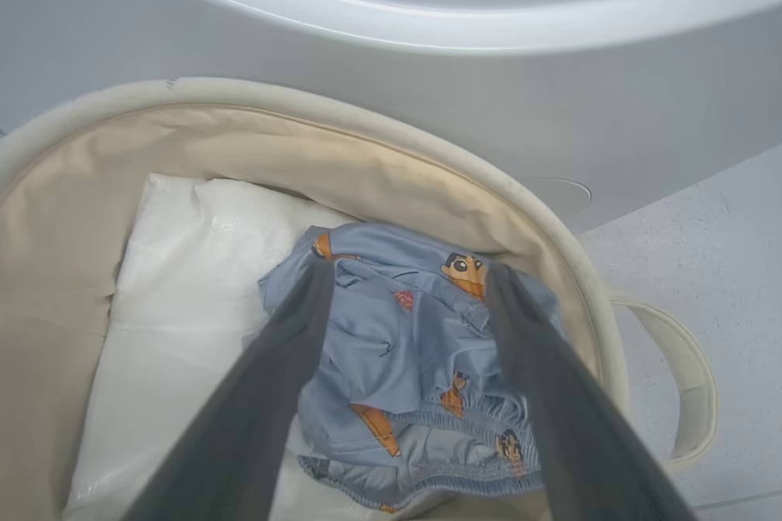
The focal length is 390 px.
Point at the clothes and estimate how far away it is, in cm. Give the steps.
Position in the image: (400, 349)
Endpoints: (365, 222), (427, 492)
Span in pixels = sqrt((427 - 365)**2 + (492 - 222)**2) = 277 px
Real span ~ 17.2 cm
Distance = focal length * real span / span in pixels = 390 * 17.2 / 277 = 24.2 cm
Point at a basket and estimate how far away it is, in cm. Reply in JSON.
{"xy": [392, 137], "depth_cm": 22.3}
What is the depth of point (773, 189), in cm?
64.2
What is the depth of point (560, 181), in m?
0.332
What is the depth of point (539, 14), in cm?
19.2
